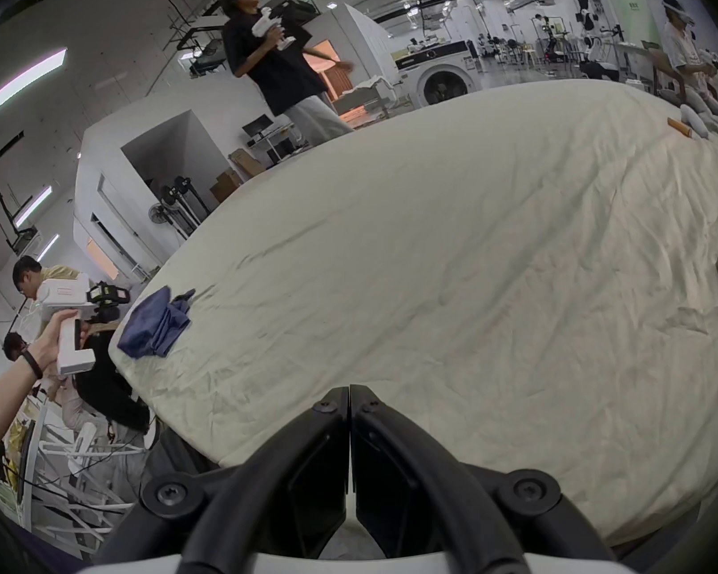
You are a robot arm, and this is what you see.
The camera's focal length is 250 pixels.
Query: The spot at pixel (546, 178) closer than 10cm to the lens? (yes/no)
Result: no
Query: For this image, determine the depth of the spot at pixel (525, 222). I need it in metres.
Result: about 0.219m
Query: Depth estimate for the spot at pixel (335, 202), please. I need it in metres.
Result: about 0.453m
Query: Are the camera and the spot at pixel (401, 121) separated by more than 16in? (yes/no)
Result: yes
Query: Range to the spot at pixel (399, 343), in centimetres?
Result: about 20.3cm
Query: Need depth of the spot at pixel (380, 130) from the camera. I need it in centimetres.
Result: about 75.2cm
